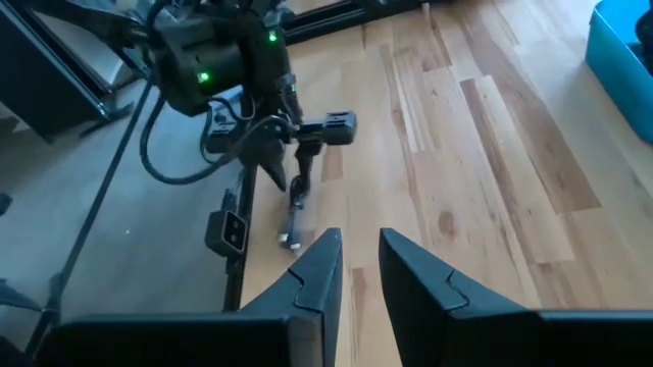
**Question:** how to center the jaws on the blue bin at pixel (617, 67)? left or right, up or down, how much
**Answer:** 314 millimetres right / 49 millimetres up

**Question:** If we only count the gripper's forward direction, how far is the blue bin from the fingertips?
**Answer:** 301 millimetres

